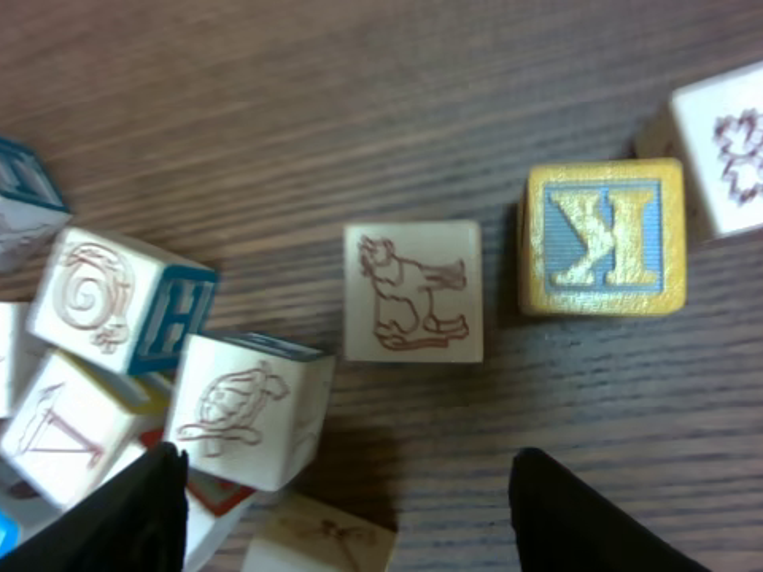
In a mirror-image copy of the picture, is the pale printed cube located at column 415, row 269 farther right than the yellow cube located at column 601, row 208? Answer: Yes
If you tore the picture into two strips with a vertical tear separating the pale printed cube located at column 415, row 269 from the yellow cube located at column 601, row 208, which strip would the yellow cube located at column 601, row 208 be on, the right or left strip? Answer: Right
